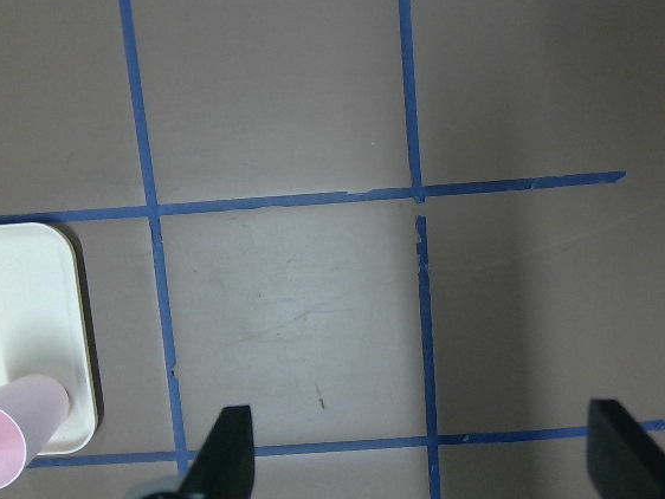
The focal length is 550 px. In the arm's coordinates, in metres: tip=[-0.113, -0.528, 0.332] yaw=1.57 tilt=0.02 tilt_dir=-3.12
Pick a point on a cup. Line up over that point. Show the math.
Cup: pixel (31, 407)
Spot straight below the gripper: (391, 247)
Gap right in the image: about -0.306 m
Gap up in the image: about -0.123 m
Image right, in the arm's axes = (cos(yaw), sin(yaw)) = (cos(1.57), sin(1.57)) = (0.001, 1.000)
Image up, in the arm's axes = (-sin(yaw), cos(yaw)) = (-1.000, 0.001)
Move = gap right * image right + gap up * image up = -0.306 * (0.001, 1.000) + (-0.123) * (-1.000, 0.001) = (0.123, -0.306) m
New position = tip + move = (-0.113, -0.528) + (0.123, -0.306) = (0.010, -0.834) m
Distance to move = sqrt(0.123^2 + (-0.306)^2) = 0.330 m
Lined up already (within 0.02 m)? 0.330 >= 0.02, so no
